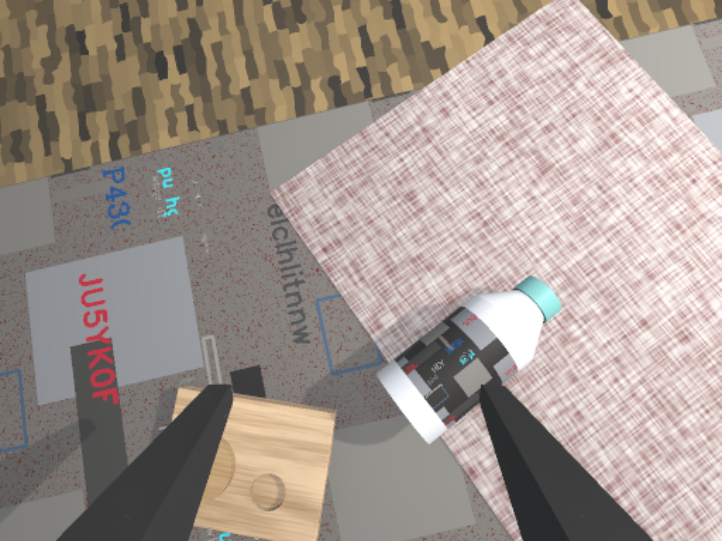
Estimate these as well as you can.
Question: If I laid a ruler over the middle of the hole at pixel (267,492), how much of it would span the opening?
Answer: Around 24mm.

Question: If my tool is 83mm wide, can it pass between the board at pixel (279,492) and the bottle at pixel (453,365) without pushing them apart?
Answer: No.

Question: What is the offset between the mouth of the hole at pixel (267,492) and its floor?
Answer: Around 5mm.

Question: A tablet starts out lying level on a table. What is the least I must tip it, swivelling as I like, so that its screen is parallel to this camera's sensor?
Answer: Around 10°.

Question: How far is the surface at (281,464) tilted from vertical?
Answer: Around 90°.

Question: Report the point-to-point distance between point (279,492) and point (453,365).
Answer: Around 149mm.

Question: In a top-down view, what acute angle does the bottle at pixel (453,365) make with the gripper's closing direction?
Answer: Around 38°.

